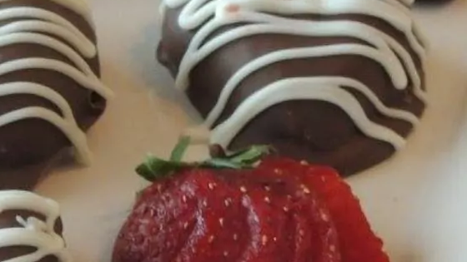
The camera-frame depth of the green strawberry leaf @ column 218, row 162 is 29.2 cm.
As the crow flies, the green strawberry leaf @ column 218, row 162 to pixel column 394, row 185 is 3.9 cm.
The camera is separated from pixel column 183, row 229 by 28.5 cm.
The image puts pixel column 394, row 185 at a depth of 31.7 cm.
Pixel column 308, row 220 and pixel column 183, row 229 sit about 1.8 cm from each other.
